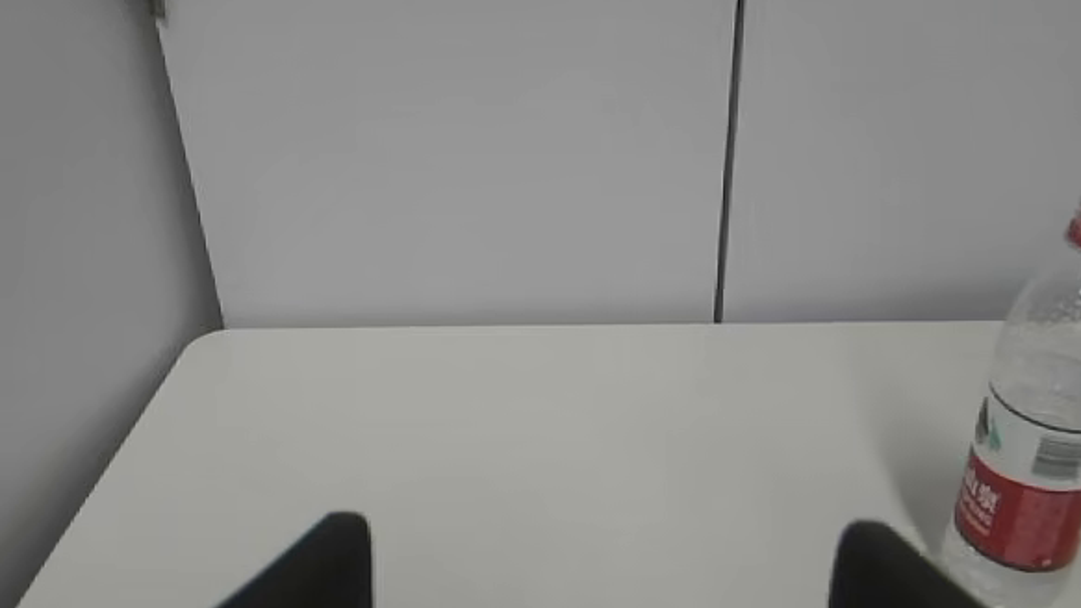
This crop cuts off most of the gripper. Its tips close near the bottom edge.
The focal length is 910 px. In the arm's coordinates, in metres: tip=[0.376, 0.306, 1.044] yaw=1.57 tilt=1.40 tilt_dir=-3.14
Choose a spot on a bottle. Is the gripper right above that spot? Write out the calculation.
Bottle: pixel (1068, 358)
Going straight down, the gripper lands: below the image
Error right in the image ≈ 0.203 m
Error up in the image ≈ 0.258 m
Image right, in the arm's axes = (cos(yaw), sin(yaw)) = (cos(1.57), sin(1.57)) = (0.001, 1.000)
Image up, in the arm's axes = (-sin(yaw), cos(yaw)) = (-1.000, 0.001)
Move = error right × image right + error up × image up = 0.203 × (0.001, 1.000) + 0.258 × (-1.000, 0.001) = (-0.258, 0.203) m
New position = tip + move = (0.376, 0.306) + (-0.258, 0.203) = (0.118, 0.509) m
Distance to move = √((-0.258)² + 0.203²) = 0.328 m
Lined up (within 0.02 m)? 0.328 ≥ 0.02, so no
